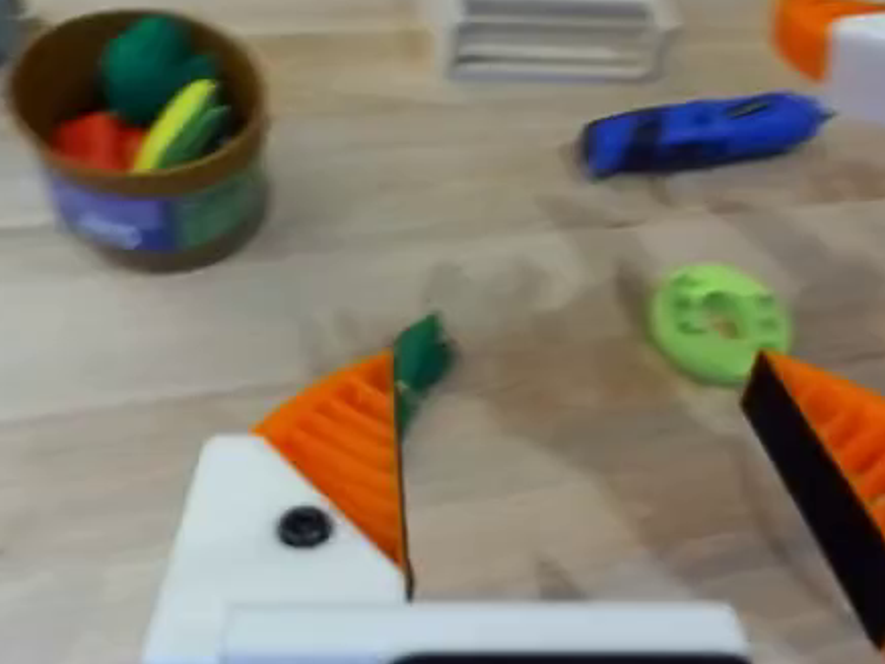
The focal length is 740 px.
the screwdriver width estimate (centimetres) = 5.0
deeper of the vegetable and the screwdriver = screwdriver
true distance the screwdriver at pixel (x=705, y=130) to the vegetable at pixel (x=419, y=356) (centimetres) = 29.8
